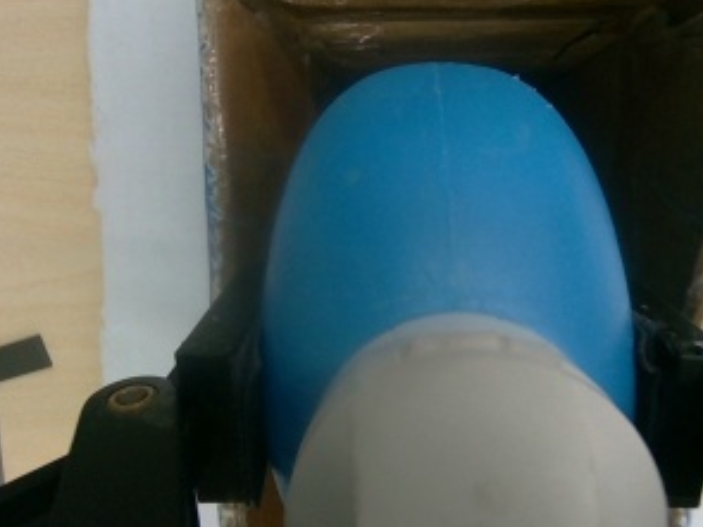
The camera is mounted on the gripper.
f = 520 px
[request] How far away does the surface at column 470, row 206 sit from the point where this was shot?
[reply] 75 mm
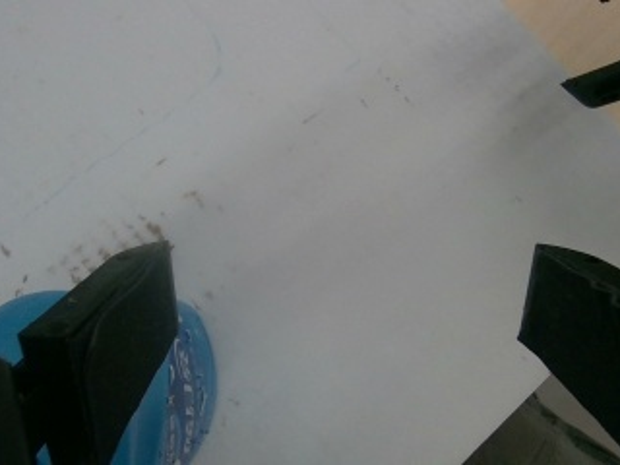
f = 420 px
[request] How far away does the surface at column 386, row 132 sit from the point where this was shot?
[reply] 300 mm
